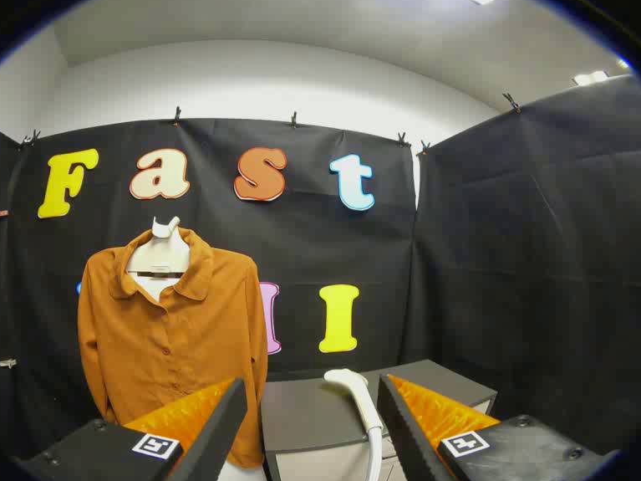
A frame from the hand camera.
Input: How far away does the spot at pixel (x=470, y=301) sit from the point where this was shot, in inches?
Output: It's 34.9 inches away.
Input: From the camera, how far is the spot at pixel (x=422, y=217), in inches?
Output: Estimated at 46.9 inches.
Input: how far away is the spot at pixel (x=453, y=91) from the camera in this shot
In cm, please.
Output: 156.3 centimetres.
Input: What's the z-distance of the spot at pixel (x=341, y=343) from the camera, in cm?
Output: 103.0 centimetres or so.
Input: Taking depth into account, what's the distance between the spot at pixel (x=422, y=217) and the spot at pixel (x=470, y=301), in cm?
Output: About 49.4 centimetres apart.
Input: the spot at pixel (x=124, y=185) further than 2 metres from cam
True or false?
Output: false
